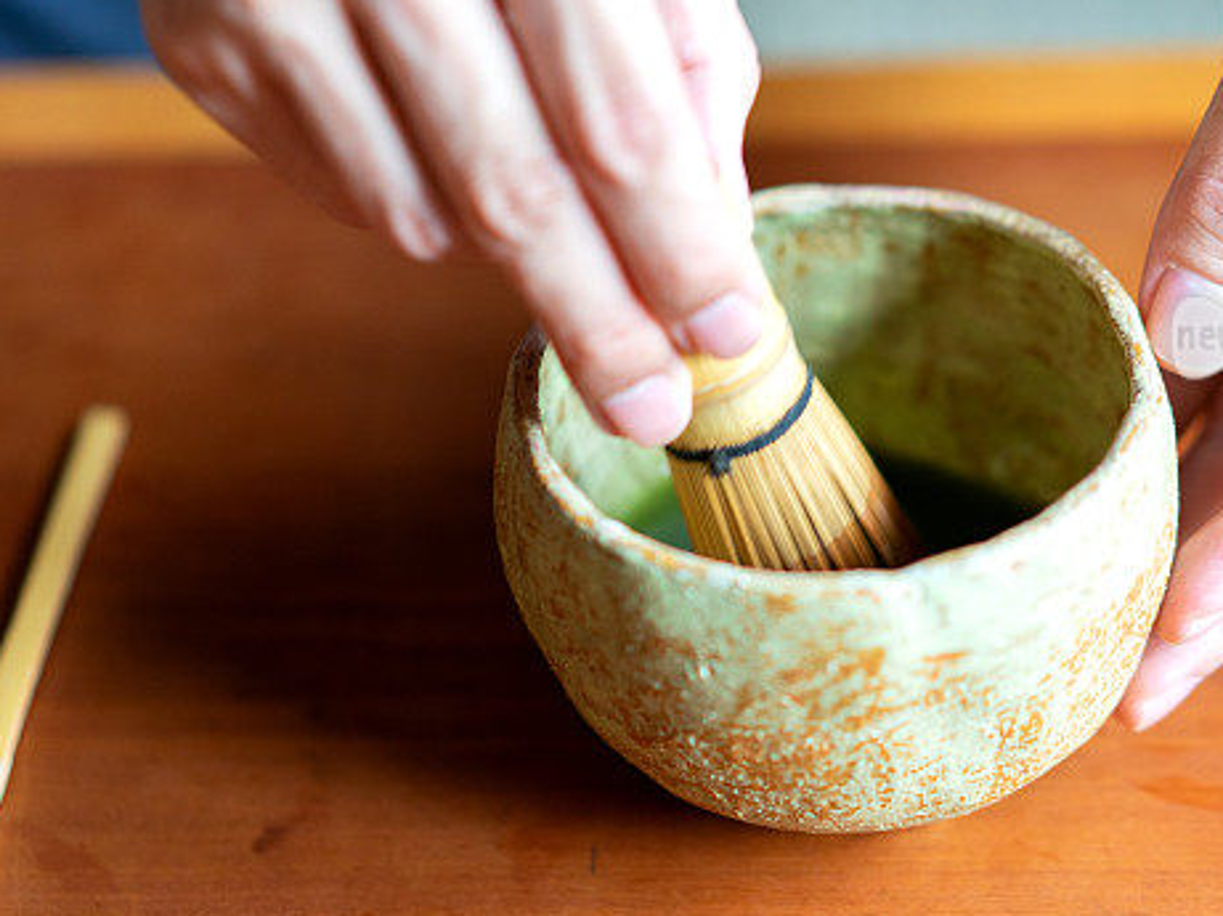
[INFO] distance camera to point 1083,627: 18.5 inches
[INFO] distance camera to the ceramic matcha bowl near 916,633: 17.9 inches
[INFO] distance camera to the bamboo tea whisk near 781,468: 19.5 inches
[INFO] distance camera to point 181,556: 23.5 inches
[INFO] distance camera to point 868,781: 18.6 inches
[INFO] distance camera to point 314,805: 21.0 inches
